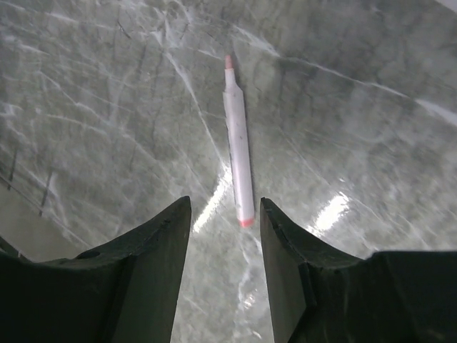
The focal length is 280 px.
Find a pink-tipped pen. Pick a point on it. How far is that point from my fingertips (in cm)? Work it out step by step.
Where the fingertips would meet: pixel (223, 205), depth ≈ 14.9 cm
Pink-tipped pen: pixel (237, 142), depth ≈ 18.2 cm
Forward = object depth - fingertip depth = 18.2 - 14.9 = 3.3 cm
Right of the fingertips ≈ 0.8 cm
Down from the fingertips ≈ -3.6 cm
Straight-line distance = √(forward² + right² + down²) = √(3.3² + 0.8² + (-3.6)²) = 4.9 cm
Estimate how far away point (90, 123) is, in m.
0.215
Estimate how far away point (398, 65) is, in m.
0.145
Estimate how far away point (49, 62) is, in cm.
20.5
